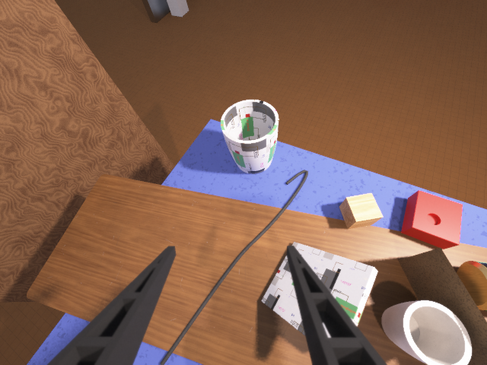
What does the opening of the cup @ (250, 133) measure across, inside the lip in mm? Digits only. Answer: 78
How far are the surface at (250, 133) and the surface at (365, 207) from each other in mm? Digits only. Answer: 223
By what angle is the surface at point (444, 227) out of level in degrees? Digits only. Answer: 1
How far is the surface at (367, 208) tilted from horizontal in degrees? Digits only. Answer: 0
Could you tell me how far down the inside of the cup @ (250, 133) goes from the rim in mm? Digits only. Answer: 95
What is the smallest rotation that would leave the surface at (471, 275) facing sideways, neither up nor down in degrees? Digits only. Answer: 0
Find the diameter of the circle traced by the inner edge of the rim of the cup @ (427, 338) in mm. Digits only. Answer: 46
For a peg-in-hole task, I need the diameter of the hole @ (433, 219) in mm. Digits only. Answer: 17
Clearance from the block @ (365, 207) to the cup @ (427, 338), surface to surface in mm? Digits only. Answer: 99
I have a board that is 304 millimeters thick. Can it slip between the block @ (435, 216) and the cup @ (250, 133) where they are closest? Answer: no
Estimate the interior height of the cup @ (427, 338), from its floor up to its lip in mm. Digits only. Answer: 58
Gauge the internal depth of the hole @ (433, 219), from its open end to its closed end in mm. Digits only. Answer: 7
